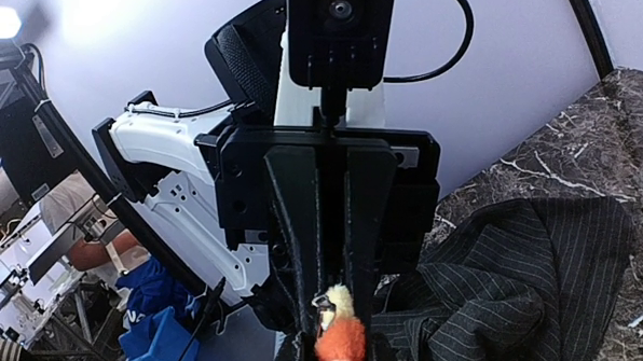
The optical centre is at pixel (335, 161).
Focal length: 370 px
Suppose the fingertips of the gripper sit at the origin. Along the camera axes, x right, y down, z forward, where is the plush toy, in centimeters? (0.1, -0.8, -1.2)
